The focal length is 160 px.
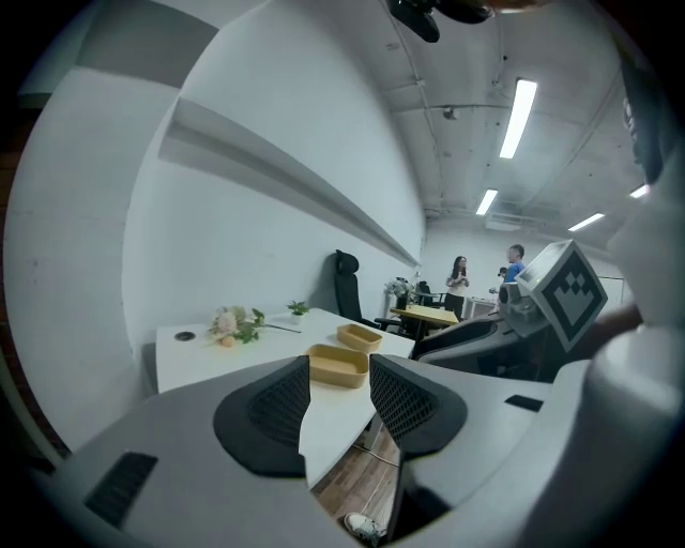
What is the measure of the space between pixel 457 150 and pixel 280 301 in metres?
3.486

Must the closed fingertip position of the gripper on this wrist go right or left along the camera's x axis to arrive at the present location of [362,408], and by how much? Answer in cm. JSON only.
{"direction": "right", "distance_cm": 3.7}

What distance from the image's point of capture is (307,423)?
0.745ft

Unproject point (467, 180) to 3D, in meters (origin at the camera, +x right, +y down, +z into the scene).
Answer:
(2.742, -2.079, 2.683)

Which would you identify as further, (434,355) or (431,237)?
(431,237)

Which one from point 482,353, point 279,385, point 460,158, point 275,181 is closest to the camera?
point 279,385

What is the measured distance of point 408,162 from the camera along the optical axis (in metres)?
2.264

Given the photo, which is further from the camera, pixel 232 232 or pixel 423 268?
pixel 423 268

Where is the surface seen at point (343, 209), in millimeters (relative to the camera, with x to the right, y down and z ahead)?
(17, -520, 1205)

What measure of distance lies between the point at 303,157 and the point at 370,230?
117.3 cm

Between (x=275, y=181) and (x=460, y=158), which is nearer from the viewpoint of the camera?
(x=275, y=181)

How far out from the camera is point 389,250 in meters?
2.344

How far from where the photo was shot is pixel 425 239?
15.676 feet

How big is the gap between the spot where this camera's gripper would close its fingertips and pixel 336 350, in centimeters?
38.4

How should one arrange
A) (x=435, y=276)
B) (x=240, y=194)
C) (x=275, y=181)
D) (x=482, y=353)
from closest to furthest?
(x=482, y=353), (x=240, y=194), (x=275, y=181), (x=435, y=276)

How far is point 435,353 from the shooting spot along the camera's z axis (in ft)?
0.466

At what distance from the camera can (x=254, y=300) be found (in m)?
0.729

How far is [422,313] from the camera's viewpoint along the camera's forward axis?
144.3cm

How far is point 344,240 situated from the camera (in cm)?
130.2

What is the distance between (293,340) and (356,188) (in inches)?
41.31

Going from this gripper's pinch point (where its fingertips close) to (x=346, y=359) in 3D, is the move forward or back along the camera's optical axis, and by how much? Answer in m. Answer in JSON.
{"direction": "forward", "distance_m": 0.335}

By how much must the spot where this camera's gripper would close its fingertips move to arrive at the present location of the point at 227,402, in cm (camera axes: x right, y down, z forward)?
(-5.5, 0.0, -6.1)

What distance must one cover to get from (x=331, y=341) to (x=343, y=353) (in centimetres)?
14.0

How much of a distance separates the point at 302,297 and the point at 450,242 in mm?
5119

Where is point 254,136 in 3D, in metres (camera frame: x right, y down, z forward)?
(-0.325, -0.525, 0.452)

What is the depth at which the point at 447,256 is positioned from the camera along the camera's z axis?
444.4 centimetres

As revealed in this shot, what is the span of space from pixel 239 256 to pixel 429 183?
3902 mm
